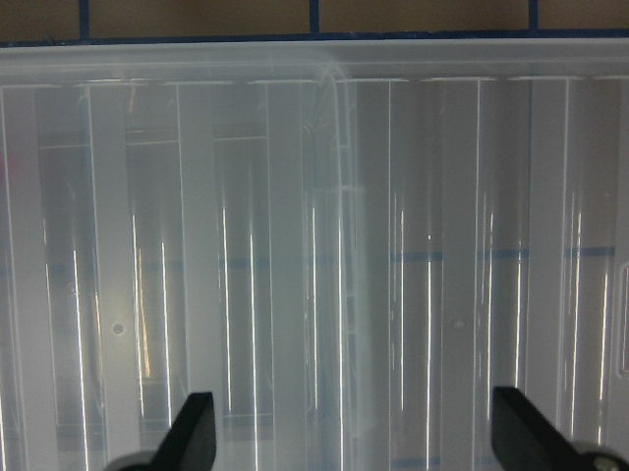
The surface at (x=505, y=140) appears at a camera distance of 50 cm.
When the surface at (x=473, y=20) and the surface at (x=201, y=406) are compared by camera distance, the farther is the surface at (x=473, y=20).
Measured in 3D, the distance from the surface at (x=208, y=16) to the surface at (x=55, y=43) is 16 cm.
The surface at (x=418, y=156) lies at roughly 50 cm from the camera.
